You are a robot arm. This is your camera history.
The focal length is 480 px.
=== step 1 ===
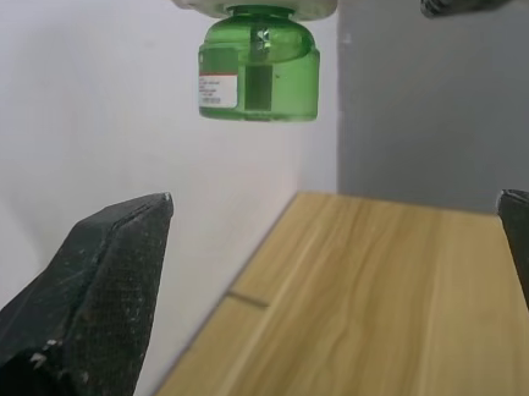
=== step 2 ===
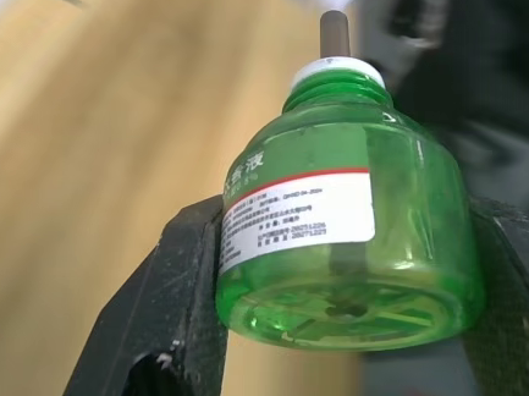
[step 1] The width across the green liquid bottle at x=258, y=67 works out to 37 mm.
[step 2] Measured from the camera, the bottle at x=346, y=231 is 64 mm away.
